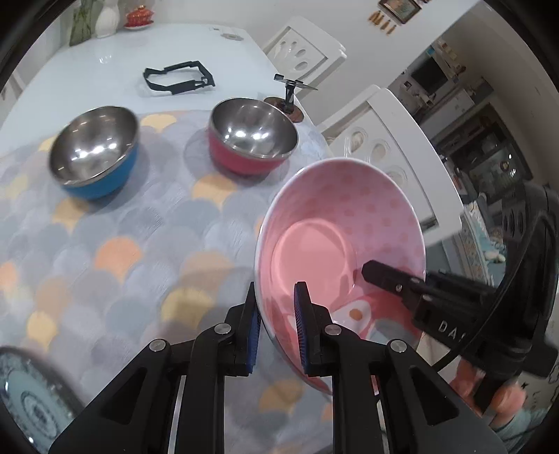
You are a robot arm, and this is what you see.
Q1. How far into the scene is the pink dotted bowl located at (346, 223), counting from the camera?
A1. 17.4 centimeters

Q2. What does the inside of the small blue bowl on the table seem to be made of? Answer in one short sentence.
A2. It seems to be made of shiny metal.

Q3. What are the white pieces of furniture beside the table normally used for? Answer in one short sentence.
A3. They are chairs, normally used for sitting on.

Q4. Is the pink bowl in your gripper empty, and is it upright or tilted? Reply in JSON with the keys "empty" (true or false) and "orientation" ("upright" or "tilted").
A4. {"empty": true, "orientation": "tilted"}

